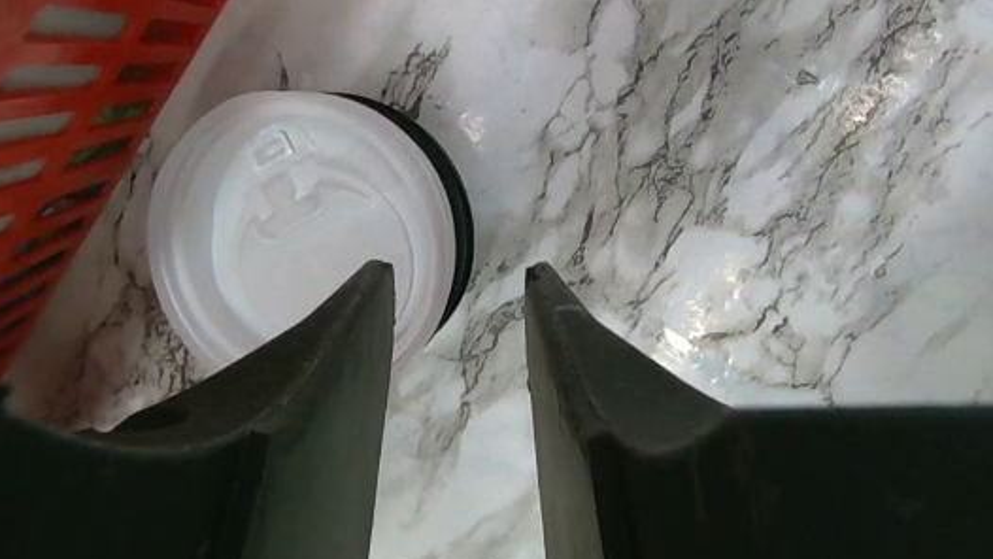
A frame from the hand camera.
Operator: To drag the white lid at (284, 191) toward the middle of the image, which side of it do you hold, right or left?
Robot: right
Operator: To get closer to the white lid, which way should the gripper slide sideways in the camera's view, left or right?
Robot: left
